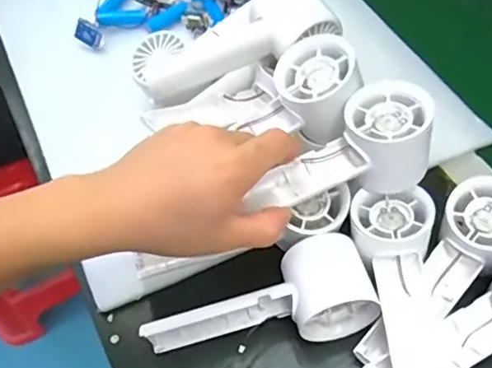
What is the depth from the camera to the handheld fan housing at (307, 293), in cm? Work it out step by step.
Opposite edges: (156, 353), (358, 251)
Actual size across the line of sight ~ 15.9 cm
Size in the image = sqrt((358 - 156)**2 + (353 - 251)**2) = 226 px
Focal length ~ 530 px
Distance from the camera = focal length * actual size / size in the image = 530 * 15.9 / 226 = 37.3 cm
